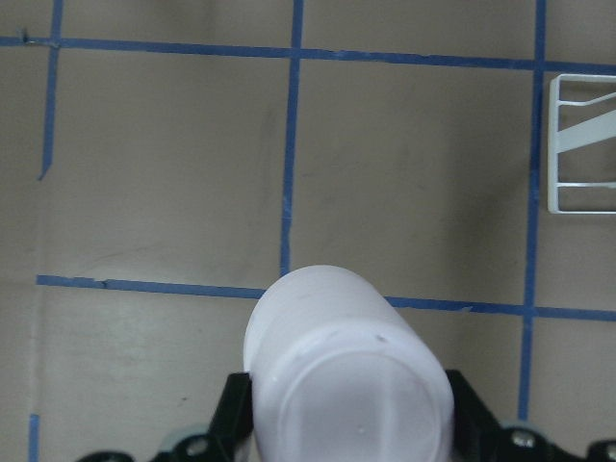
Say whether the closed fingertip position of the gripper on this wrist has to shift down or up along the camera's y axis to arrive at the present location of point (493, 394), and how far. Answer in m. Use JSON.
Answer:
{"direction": "down", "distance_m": 0.102}

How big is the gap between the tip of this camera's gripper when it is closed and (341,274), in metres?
0.046

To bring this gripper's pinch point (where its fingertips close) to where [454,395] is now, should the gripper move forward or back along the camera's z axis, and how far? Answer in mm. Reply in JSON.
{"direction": "back", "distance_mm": 25}

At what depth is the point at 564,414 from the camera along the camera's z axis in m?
0.432

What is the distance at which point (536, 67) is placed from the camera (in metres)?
0.430

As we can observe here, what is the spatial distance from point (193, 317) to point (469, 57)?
0.371 meters

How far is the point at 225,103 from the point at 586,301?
402 millimetres

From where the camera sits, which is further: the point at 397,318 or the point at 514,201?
the point at 514,201

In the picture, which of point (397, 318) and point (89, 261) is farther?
point (89, 261)

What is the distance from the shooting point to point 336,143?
436 mm

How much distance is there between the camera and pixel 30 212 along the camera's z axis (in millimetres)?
446

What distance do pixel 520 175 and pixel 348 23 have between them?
22.3cm

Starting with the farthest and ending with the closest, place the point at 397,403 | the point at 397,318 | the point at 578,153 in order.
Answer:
1. the point at 578,153
2. the point at 397,318
3. the point at 397,403

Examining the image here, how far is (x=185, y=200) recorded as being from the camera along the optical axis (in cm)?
44.1

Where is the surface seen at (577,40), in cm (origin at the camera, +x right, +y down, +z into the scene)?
(25.6, -18.2, 42.8)

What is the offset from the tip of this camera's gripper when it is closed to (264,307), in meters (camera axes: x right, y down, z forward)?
(-0.030, -0.029, 0.015)

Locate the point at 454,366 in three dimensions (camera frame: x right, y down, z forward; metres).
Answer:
(0.138, 0.135, 0.435)

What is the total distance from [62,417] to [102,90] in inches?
13.02

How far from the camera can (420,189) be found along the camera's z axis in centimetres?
43.4

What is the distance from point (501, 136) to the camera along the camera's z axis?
0.431 m

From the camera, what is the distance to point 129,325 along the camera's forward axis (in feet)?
1.456

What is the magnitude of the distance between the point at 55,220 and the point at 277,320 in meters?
0.386

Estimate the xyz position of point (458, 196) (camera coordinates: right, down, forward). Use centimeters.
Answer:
(14.1, -3.0, 43.3)

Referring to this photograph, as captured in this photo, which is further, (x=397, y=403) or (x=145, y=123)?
(x=145, y=123)

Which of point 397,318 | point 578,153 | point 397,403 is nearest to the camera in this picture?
point 397,403

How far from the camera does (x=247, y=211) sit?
439 millimetres

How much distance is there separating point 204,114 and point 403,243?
0.234 metres
